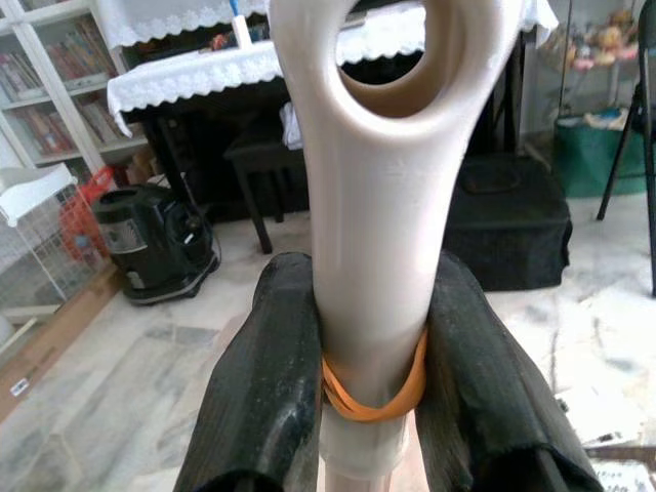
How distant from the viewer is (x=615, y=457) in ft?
2.523

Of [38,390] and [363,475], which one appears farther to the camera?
[38,390]

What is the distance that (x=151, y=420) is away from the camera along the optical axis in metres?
1.051

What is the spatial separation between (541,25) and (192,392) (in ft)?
4.588

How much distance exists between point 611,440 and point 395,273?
0.967 m

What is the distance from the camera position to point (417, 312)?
69mm

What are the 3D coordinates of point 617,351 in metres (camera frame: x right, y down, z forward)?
(0.660, 0.249, 0.972)

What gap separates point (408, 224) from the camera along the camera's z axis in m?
0.061

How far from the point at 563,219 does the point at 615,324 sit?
0.284 meters

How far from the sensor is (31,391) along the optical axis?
1224mm

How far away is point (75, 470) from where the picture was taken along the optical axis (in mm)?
974

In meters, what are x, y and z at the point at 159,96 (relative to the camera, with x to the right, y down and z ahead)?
(-0.582, -0.493, 1.403)

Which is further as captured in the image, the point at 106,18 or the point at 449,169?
the point at 106,18

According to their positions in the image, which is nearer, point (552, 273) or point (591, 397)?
point (591, 397)

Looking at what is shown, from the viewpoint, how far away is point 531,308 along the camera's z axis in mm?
1125

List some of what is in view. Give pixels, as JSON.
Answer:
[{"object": "handle", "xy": [380, 206]}]

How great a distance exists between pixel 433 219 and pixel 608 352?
1.134 metres

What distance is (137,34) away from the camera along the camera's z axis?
1.486m
